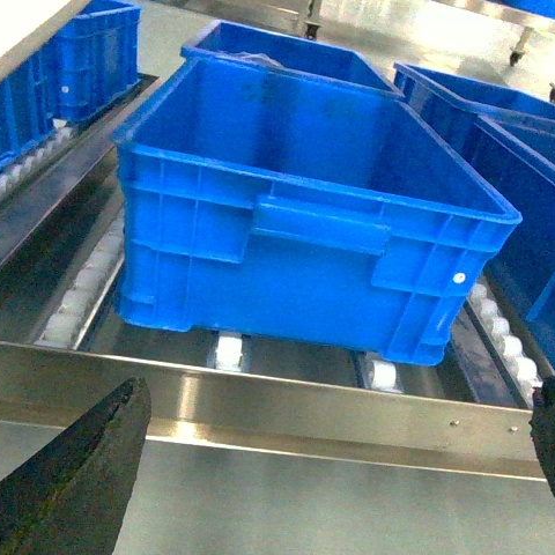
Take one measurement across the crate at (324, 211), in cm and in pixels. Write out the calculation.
Real size ≈ 30.5 cm
Edges: (121, 184), (506, 237)
Apparent size = √((506 - 121)² + (237 - 184)²) = 389 px
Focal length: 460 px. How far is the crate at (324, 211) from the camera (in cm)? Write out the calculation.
Distance = focal length × real size / apparent size = 460 × 30.5 / 389 = 36.1 cm
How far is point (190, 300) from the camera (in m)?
0.400
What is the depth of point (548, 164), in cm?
58.3
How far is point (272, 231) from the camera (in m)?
0.339
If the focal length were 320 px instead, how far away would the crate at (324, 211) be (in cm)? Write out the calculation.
Distance = focal length × real size / apparent size = 320 × 30.5 / 389 = 25.1 cm
